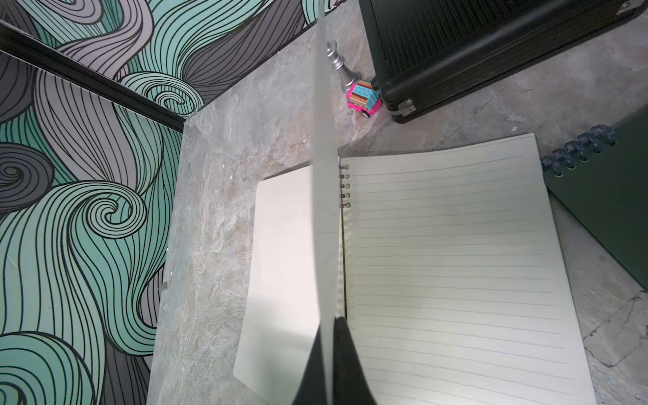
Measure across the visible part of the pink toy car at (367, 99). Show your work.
Actual size ~ 4.3 cm
Edge pixels: (349, 90), (379, 106)
Size in pixels = sqrt((379 - 349)**2 + (106 - 90)**2) = 34 px
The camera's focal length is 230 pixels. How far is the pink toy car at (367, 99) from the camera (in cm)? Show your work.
Distance from the camera = focal length * actual size / size in pixels = 230 * 4.3 / 34 = 29.1 cm
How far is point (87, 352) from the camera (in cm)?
41.4
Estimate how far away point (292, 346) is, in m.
0.28
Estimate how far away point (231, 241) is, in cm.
38.7
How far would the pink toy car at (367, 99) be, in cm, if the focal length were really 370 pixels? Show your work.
Distance from the camera = focal length * actual size / size in pixels = 370 * 4.3 / 34 = 46.8 cm
